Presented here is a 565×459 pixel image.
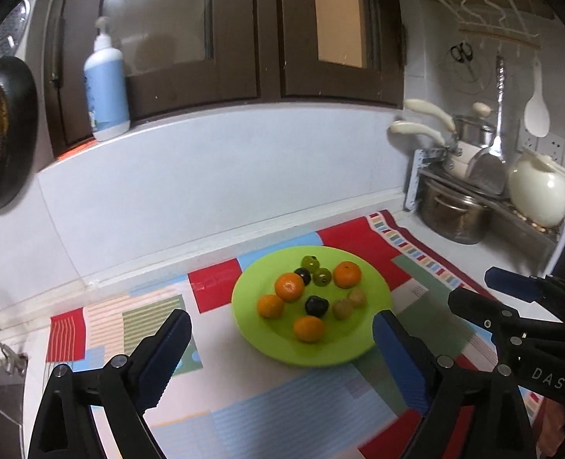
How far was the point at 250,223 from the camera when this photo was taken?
39.5cm

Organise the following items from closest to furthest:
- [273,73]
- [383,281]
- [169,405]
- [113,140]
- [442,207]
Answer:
1. [169,405]
2. [113,140]
3. [383,281]
4. [273,73]
5. [442,207]

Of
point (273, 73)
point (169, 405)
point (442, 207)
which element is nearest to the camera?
point (169, 405)

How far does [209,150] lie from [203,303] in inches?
8.62

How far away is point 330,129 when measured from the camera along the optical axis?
380 millimetres

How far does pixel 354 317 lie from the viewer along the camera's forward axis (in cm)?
28.8

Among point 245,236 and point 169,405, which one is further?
point 245,236

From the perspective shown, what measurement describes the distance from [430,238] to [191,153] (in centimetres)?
48.8

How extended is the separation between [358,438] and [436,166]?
54.9 cm

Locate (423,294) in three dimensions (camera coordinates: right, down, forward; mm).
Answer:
(222, 99, 316)

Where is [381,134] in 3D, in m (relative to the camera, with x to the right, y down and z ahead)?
(0.204, -0.200, 0.437)

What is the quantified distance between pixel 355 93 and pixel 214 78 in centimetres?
29.8

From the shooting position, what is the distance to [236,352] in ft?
0.837

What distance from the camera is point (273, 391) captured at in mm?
211

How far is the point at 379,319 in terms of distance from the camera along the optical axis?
0.100 m

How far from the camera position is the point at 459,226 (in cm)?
41.3

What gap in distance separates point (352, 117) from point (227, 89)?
0.728ft

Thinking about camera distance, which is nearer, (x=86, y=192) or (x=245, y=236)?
(x=86, y=192)

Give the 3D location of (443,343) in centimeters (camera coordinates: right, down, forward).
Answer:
(21.7, 14.7, 23.8)

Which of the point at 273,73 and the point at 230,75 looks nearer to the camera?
the point at 230,75

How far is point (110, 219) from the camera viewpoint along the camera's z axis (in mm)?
277

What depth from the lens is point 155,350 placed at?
72 millimetres

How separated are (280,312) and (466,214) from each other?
0.426 metres
